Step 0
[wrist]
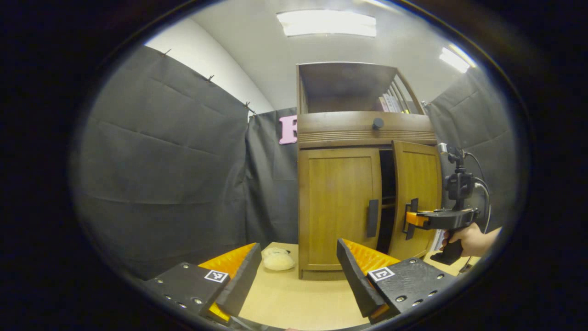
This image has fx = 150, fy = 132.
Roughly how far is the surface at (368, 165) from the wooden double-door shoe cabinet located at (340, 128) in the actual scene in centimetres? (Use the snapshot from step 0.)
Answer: 19.9
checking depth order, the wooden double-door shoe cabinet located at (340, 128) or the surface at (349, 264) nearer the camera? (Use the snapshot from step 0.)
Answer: surface at (349, 264)
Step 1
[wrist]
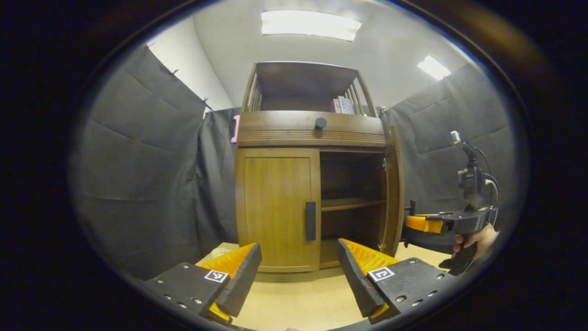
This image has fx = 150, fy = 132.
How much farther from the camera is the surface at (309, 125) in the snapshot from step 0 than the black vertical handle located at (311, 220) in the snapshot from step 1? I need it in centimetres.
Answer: 7.8
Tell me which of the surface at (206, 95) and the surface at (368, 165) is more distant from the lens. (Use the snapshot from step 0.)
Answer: surface at (206, 95)
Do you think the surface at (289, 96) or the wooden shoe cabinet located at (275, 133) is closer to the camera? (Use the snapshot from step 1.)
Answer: wooden shoe cabinet located at (275, 133)
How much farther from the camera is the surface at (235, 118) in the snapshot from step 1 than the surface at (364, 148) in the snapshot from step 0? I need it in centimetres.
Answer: 87.2
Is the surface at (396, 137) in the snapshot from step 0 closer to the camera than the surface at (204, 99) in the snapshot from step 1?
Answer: Yes
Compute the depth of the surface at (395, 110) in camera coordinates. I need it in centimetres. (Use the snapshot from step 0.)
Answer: 66.7
